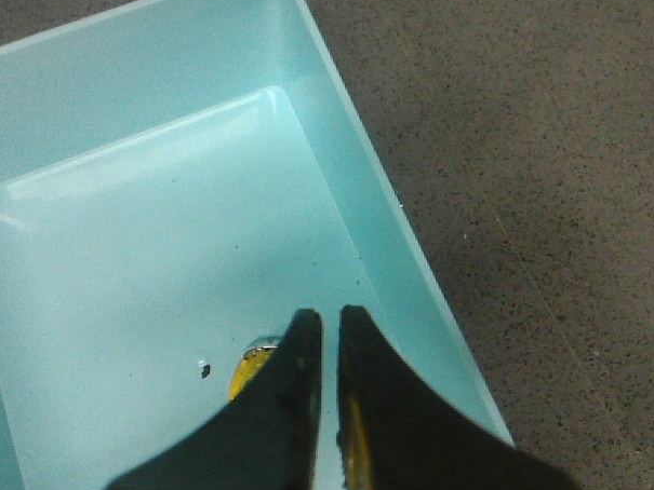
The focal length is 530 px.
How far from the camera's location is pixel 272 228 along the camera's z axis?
32.4 centimetres

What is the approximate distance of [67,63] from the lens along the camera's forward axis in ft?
0.825

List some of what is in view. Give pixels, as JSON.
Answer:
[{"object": "yellow beetle", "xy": [250, 370]}]

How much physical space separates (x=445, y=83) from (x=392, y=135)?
52mm

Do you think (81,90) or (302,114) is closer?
(81,90)

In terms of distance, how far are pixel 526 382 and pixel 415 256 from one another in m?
0.135

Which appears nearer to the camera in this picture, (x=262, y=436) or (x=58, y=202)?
(x=262, y=436)

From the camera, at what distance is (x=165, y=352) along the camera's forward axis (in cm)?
30.6

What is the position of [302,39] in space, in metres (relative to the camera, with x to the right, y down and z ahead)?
(-0.014, -0.112, 0.287)

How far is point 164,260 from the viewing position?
0.317 meters

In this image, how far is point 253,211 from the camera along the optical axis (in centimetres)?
32.6

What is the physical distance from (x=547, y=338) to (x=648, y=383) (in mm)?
61

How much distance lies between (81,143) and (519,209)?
0.269 meters

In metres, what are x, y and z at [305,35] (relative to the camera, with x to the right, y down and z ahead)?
(-0.012, -0.112, 0.281)

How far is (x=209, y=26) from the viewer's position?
0.867 ft

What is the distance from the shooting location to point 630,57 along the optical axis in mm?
360

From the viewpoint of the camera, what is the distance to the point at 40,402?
11.71 inches

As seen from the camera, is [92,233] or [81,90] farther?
[92,233]
